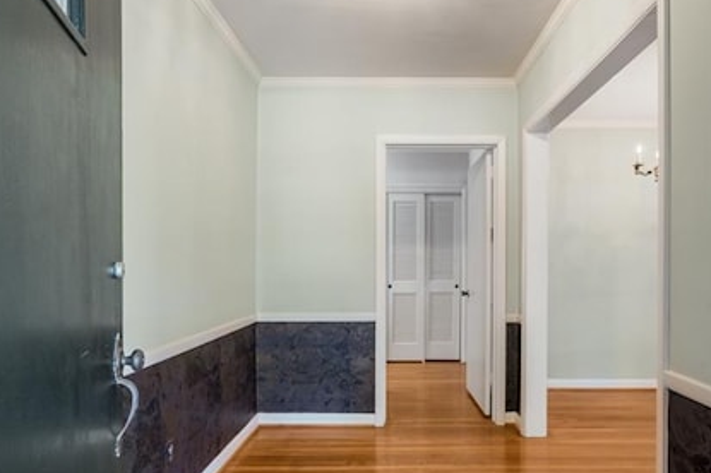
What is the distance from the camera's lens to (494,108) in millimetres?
3567

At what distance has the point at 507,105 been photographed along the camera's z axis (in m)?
3.55

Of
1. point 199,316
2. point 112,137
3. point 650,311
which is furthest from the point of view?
point 650,311

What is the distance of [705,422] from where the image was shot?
1.30 m

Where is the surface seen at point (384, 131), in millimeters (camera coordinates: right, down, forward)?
(221, -741, 3626)

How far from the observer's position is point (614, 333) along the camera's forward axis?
14.3ft

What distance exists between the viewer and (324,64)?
11.2ft

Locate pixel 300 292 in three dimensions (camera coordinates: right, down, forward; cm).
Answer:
(-37, 40, 365)

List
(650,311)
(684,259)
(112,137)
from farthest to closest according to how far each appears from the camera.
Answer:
(650,311) > (684,259) > (112,137)

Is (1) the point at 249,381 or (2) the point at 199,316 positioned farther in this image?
(1) the point at 249,381

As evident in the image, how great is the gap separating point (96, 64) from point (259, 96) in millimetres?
2704

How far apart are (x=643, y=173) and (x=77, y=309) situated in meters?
4.42

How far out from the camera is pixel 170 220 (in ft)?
7.31

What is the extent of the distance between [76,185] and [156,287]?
3.88 ft

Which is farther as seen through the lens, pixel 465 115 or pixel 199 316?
pixel 465 115

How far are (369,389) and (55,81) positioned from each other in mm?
3050

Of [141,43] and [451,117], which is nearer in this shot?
[141,43]

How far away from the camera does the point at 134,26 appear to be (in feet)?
6.51

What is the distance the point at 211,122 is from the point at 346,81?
3.97 feet

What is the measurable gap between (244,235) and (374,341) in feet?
3.82

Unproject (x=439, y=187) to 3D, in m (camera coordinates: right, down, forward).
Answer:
(1.03, -0.58, 6.10)

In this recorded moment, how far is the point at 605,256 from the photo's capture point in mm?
4405

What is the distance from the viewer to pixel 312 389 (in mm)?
3580
